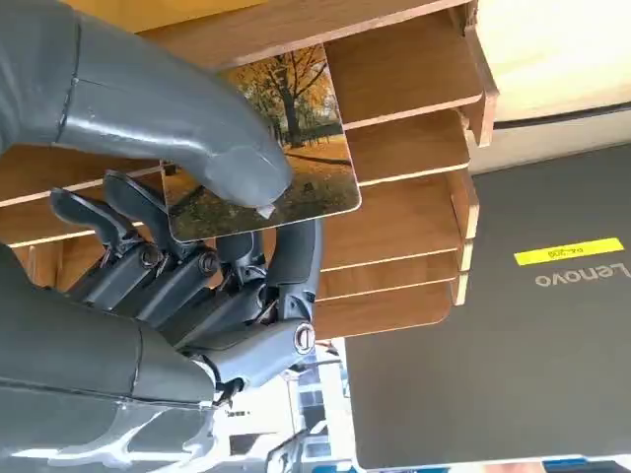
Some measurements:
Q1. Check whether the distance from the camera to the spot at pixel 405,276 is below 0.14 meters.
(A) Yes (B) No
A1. B

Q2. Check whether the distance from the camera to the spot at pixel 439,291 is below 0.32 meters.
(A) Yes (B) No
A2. A

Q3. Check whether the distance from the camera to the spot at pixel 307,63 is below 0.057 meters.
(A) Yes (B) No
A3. B

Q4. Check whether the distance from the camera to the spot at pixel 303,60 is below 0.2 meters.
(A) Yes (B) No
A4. A

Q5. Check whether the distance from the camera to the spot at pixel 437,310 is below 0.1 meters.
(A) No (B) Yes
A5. A

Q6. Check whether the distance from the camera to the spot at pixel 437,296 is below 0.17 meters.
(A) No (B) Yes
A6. A

